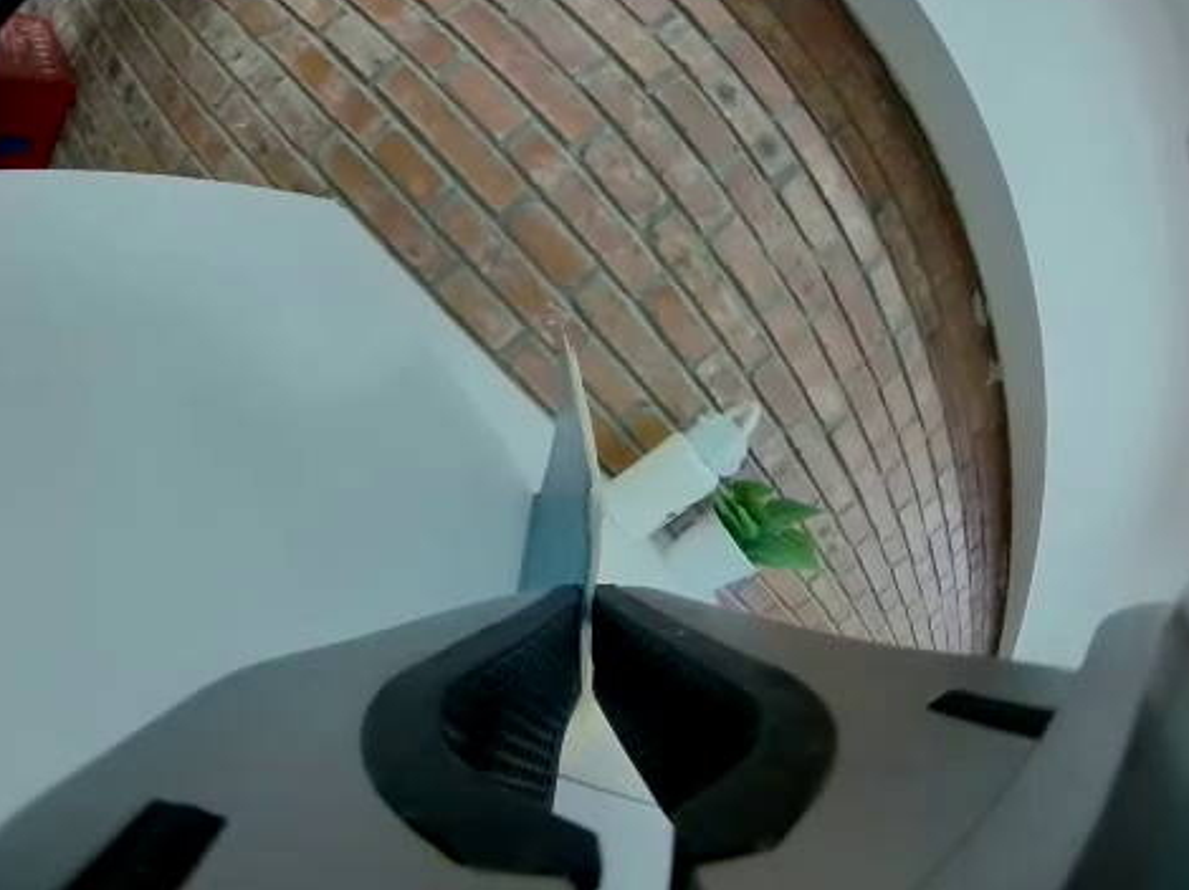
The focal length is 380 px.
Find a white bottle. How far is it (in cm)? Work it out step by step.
Pixel: (696, 458)
Opposite edges: (667, 438), (706, 494)
Apparent size = sqrt((706 - 667)^2 + (494 - 438)^2) = 68 px
Real size: about 8.3 cm
Depth = focal length * real size / apparent size = 380 * 8.3 / 68 = 46.4 cm
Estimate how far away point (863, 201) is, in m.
0.446
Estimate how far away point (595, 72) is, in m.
0.381
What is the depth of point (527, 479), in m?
0.366
